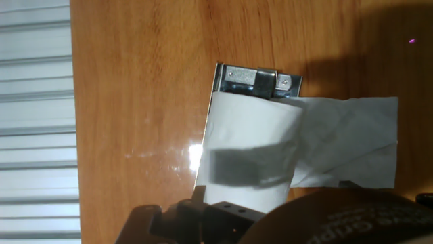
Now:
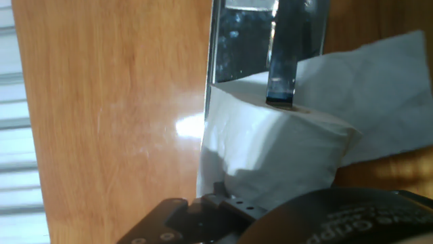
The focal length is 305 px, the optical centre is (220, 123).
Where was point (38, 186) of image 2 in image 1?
[77, 215]
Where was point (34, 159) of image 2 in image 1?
[76, 193]
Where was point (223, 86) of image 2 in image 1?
hidden
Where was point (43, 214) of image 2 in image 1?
[79, 239]
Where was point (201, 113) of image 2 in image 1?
hidden
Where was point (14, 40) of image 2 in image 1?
[71, 100]
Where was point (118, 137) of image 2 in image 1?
[144, 180]
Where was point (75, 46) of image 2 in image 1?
[118, 108]
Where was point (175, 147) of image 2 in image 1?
[189, 190]
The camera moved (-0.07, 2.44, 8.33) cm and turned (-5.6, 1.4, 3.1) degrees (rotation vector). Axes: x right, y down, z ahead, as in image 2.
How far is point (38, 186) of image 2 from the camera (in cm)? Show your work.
Same point in image 1: (77, 215)
Lens distortion: small
Corrected for the turn = (77, 215) rotated by (5.6, -1.4, -3.1) degrees = (76, 192)
Parallax in x = 76 − 38 = 38 px
Pixels from centre = 76 − 220 = -144 px
Depth = (focal length × move right − pixels from centre × move ahead) / parallax = (305 × (-0.07) − (-144) × 8.33) / 38 = (-21.35 − (-1199.52)) / 38 = 1178.17 / 38 = 31.0 cm
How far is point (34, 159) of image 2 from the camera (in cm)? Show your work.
Same point in image 1: (76, 193)
Lens distortion: small
Corrected for the turn = (76, 193) rotated by (5.6, -1.4, -3.1) degrees = (73, 171)
Parallax in x = 73 − 34 = 39 px
Pixels from centre = 73 − 220 = -147 px
Depth = (focal length × move right − pixels from centre × move ahead) / parallax = (305 × (-0.07) − (-147) × 8.33) / 39 = (-21.35 − (-1224.51)) / 39 = 1203.16 / 39 = 30.9 cm
